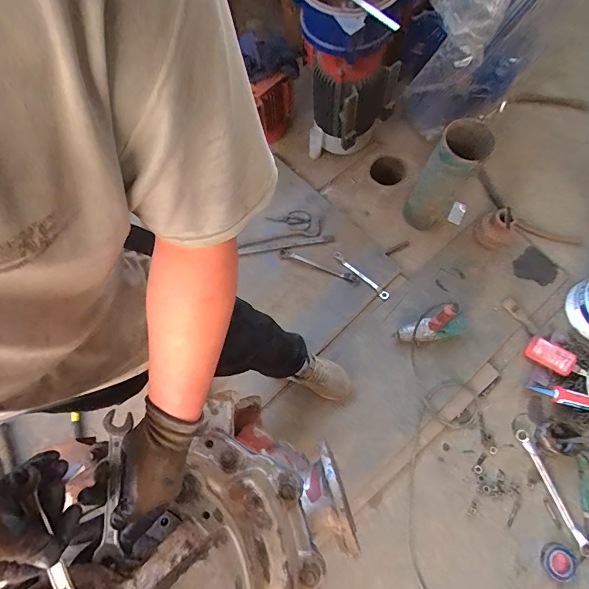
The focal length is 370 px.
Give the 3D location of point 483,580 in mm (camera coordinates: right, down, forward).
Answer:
(573, 865, 1126)

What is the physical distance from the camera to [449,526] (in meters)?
1.167

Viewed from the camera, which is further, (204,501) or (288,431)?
(288,431)

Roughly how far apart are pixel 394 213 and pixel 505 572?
124.3cm

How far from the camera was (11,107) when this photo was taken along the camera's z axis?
167 millimetres

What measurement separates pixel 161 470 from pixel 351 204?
4.398 feet

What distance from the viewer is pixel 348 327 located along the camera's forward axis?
1353mm

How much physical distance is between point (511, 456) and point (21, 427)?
1657 millimetres

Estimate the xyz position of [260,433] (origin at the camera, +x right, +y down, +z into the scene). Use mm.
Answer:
(-85, 343, 919)

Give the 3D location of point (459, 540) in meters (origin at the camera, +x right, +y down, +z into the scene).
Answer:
(0.514, 0.766, 1.159)

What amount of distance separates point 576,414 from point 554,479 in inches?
8.83

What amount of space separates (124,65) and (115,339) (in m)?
0.364

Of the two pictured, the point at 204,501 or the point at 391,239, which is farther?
the point at 391,239

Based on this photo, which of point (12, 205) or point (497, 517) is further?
point (497, 517)

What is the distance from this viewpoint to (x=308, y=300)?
1.378m

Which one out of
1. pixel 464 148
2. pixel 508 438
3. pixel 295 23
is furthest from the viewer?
pixel 295 23

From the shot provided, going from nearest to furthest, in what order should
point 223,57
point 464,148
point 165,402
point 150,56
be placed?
1. point 150,56
2. point 223,57
3. point 165,402
4. point 464,148

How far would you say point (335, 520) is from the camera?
26.46 inches

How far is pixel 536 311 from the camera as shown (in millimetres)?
1360

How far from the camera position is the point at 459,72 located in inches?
48.34

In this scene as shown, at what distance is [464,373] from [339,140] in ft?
3.127

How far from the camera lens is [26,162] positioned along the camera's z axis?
0.620ft

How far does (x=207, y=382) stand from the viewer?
43.3 centimetres
